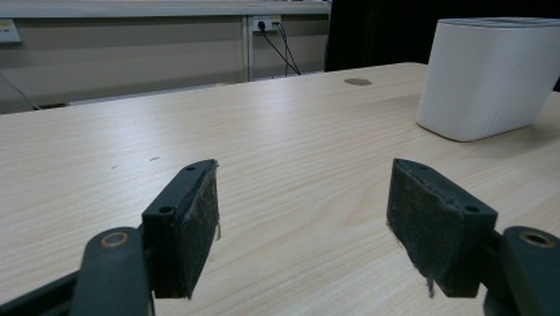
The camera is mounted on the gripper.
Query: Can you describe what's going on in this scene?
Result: A two-fingered gripper is open over a mostly empty tabletop with a wood-grain finish. A smooth object with rounded corners stands at the right. In the background there is a panel with a power socket and some cables.
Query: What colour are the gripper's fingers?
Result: The gripper's fingers are black.
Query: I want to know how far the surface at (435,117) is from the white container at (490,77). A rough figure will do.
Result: 6 cm
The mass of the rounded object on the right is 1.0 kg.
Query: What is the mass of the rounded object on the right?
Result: 1.0 kg
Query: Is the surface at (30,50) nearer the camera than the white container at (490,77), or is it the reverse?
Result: the white container at (490,77)
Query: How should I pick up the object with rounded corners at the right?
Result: Grip its sides gently, keeping it upright.
